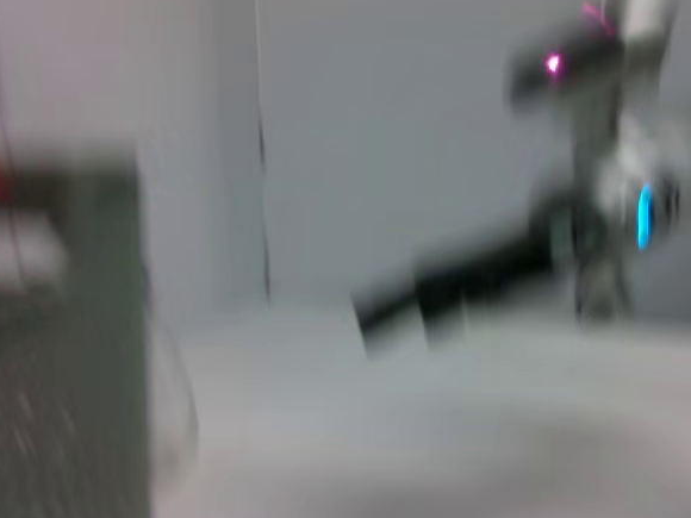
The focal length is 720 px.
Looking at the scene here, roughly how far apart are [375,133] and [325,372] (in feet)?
1.116

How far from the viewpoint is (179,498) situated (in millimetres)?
427

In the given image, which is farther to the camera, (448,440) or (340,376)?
(340,376)

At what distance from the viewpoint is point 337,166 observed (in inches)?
34.63

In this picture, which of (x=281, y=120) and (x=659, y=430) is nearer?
(x=659, y=430)

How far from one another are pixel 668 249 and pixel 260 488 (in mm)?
532

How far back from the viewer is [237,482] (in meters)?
0.444

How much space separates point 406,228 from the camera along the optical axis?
86.3 cm

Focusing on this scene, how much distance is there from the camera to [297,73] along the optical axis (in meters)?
0.877

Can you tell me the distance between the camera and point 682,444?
1.588 feet

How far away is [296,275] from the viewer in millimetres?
927

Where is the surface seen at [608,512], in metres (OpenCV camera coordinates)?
(0.145, 0.141, 0.407)

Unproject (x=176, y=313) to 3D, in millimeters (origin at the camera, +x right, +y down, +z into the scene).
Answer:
(-179, 58, 771)

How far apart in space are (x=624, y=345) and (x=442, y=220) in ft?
0.832

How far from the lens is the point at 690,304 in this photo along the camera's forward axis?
76.9cm

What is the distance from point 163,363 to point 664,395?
0.375 metres

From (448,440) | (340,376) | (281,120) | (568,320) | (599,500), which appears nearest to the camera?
(599,500)

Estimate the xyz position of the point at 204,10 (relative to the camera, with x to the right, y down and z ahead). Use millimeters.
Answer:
(-151, -266, 779)

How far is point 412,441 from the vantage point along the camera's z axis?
0.494 meters

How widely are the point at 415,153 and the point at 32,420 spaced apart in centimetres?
63.1

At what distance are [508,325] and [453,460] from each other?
30.6cm

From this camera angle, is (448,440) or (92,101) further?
(92,101)

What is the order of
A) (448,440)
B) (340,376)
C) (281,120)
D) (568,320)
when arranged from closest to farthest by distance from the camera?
(448,440), (340,376), (568,320), (281,120)
